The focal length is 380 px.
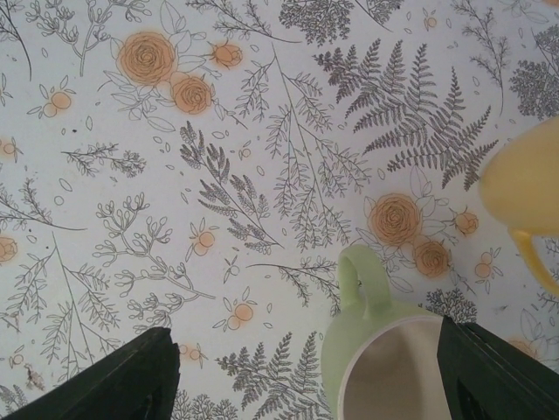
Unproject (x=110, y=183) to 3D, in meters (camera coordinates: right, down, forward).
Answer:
(-0.116, -0.018, 0.268)

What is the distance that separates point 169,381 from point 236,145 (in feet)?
0.659

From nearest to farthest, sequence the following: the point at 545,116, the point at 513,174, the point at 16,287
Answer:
the point at 513,174, the point at 16,287, the point at 545,116

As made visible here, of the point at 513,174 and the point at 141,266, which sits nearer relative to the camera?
the point at 513,174

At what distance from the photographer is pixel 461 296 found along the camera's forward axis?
0.274 metres

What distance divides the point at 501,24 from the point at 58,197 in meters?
0.361

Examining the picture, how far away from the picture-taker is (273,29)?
282 millimetres

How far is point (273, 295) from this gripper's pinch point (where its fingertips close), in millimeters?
176

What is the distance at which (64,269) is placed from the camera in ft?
0.863

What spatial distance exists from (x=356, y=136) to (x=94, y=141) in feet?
0.611

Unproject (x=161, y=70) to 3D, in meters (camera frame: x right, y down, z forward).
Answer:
(-0.084, -0.100, 0.275)

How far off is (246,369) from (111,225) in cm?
13.7

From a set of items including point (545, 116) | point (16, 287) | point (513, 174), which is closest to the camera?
point (513, 174)

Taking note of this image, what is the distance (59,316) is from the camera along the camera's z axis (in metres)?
0.261

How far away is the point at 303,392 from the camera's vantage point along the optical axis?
0.265m

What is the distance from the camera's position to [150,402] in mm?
85

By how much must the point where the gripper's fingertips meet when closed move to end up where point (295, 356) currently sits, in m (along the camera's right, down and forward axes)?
(0.002, 0.069, 0.171)

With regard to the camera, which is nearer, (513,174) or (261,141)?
(513,174)

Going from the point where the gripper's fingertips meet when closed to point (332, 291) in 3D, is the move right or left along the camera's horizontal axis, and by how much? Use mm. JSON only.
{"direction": "right", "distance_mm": 29}

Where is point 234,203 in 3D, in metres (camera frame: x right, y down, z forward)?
(-0.031, -0.005, 0.271)

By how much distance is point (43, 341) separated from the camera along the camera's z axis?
260mm

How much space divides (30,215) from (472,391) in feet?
0.925

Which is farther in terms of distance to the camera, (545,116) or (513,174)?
(545,116)

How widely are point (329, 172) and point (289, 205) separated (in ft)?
0.126

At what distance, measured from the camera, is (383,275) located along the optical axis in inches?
7.33

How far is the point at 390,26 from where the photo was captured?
286 mm

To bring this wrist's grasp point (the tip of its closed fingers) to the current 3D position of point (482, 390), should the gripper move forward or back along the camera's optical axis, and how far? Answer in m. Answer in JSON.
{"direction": "back", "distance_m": 0.018}
